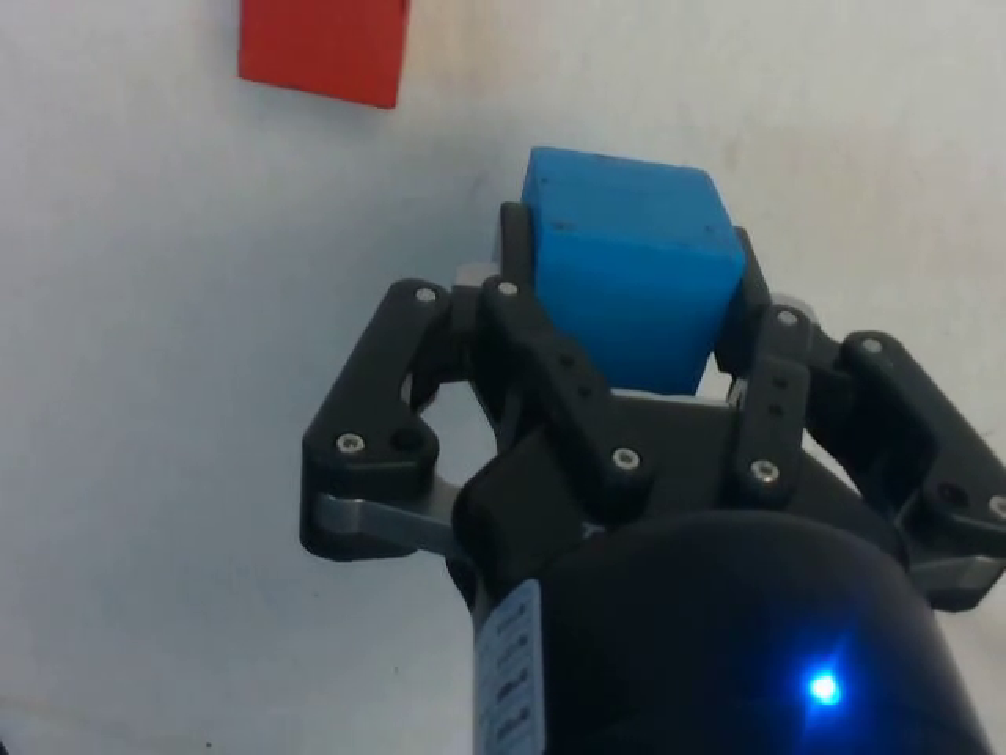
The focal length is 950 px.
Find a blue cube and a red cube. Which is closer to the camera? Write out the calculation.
Blue cube: pixel (629, 260), depth ≈ 20.7 cm
Red cube: pixel (326, 47), depth ≈ 29.2 cm
Depths: 20.7 < 29.2
Answer: blue cube
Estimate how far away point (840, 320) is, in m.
0.41
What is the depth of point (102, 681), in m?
0.53
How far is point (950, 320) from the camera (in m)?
0.41
